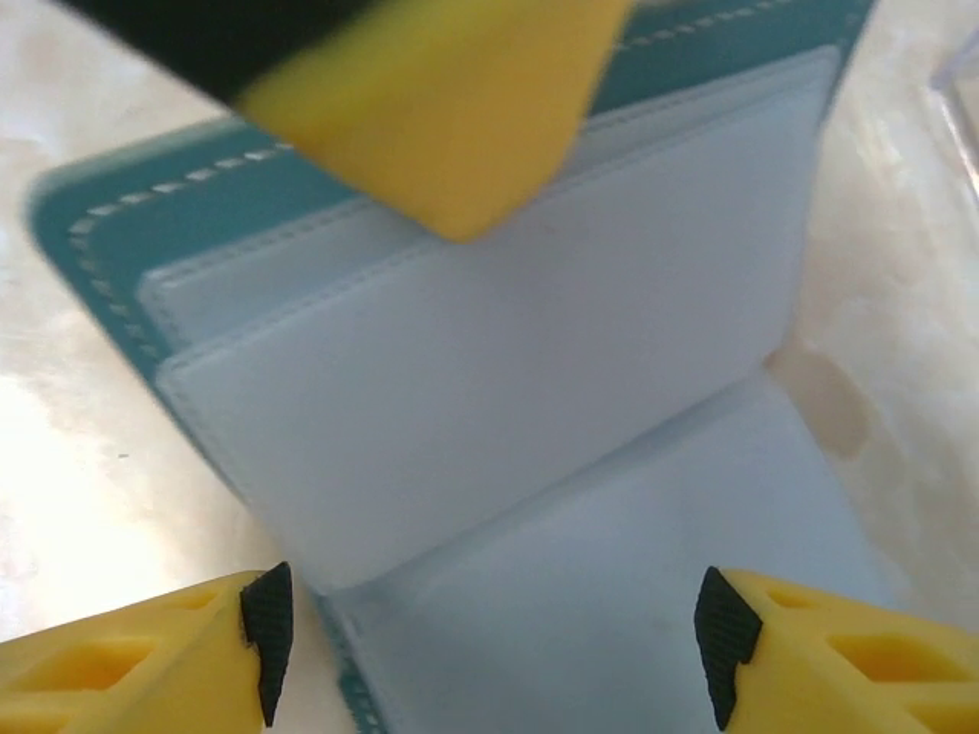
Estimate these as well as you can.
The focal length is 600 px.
(1) Determine the lateral and vertical displacement of the end effector required to align it with the wallet in the gripper's frame.
Solution: The sideways and vertical offset from the gripper's axis to the wallet is 0.1 cm right and 2.0 cm up.
(2) Tell me how much farther the gripper must advance to line up with the wallet.
Solution: The fingertips would draw level with the wallet after a forward move of 1.4 cm.
